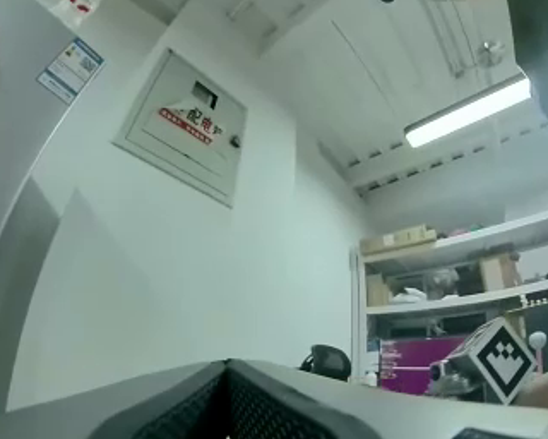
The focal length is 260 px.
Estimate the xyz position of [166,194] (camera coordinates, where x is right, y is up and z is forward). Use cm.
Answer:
(-33.1, 8.0, 75.8)

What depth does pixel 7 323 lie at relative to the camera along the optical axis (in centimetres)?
45.6

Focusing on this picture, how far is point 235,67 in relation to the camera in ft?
4.157

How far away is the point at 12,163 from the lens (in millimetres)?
227

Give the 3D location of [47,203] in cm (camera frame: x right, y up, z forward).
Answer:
(-71.1, 5.9, 63.1)

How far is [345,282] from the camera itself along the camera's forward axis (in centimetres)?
202.1

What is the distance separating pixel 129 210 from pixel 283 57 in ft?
4.740

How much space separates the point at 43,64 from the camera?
0.266m

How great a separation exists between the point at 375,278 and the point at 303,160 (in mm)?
1092

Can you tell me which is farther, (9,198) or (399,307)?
(399,307)

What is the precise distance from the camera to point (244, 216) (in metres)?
1.004

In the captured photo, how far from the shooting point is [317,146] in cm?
231.7

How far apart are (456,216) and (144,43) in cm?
291.3

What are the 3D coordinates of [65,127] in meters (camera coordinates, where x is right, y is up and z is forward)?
(-0.736, 0.346, 0.727)

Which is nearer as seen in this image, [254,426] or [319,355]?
[254,426]

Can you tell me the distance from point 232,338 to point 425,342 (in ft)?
4.089

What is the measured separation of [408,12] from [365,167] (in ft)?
4.880

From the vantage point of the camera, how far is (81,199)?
1.799 feet

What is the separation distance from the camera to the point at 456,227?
7.753ft

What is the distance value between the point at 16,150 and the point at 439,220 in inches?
118.12

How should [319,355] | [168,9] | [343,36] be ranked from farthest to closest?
[343,36] → [168,9] → [319,355]

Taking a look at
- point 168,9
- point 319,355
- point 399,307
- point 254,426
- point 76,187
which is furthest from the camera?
point 399,307

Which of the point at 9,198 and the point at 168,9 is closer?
the point at 9,198
